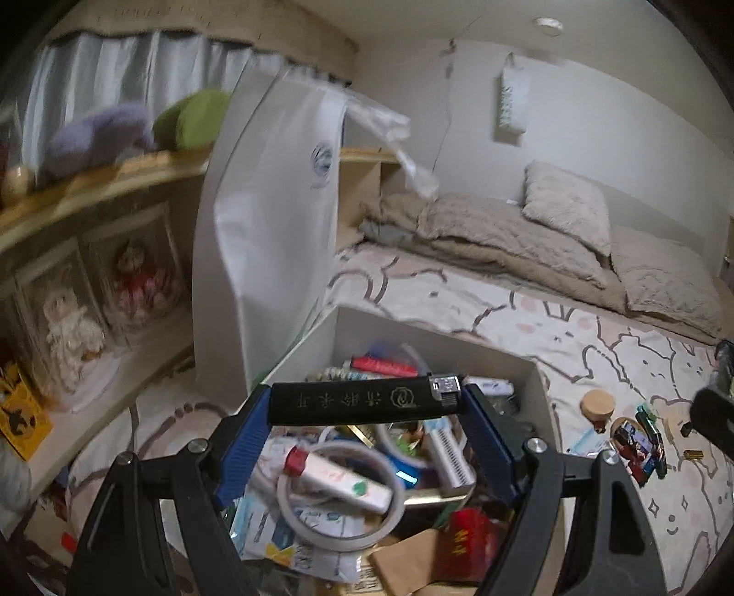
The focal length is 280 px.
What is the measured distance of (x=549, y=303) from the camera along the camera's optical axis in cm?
64.4

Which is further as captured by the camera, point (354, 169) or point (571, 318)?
point (354, 169)

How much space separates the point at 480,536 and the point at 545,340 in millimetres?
497

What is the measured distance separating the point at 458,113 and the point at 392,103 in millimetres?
308

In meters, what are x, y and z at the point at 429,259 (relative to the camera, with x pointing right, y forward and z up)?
(0.194, 0.811, 0.163)

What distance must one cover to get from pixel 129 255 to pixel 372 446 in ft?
1.579

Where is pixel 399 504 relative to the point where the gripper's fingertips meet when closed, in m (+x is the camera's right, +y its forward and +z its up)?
(0.026, 0.035, -0.099)

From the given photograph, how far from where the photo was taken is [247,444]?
0.082m

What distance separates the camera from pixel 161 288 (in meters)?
0.394

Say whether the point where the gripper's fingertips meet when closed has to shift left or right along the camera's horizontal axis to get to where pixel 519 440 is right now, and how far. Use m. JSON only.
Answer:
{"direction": "right", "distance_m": 0.050}

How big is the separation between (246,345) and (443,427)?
0.213m

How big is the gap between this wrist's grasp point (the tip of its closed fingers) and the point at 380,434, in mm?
127

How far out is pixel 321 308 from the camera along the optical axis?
1.624 feet

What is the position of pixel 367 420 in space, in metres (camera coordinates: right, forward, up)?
(0.001, 0.104, -0.041)

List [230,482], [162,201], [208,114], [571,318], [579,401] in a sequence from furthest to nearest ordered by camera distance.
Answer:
[571,318] > [579,401] > [162,201] > [208,114] > [230,482]

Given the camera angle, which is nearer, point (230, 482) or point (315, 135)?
point (230, 482)

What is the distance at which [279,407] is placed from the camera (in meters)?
0.105

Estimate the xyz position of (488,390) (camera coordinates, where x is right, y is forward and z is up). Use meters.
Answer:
(0.135, 0.278, -0.083)

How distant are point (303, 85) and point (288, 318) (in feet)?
0.806

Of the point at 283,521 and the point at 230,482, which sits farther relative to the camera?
the point at 283,521

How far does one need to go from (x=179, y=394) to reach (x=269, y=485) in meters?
0.217

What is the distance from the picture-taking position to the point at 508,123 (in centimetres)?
81.0

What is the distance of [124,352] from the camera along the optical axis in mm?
334

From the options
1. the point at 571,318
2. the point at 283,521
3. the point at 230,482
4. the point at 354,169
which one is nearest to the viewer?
the point at 230,482

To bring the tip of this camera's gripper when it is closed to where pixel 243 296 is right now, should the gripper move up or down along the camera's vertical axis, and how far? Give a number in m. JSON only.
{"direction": "up", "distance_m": 0.051}

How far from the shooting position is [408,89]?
3.171ft

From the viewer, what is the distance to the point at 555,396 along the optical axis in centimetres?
38.0
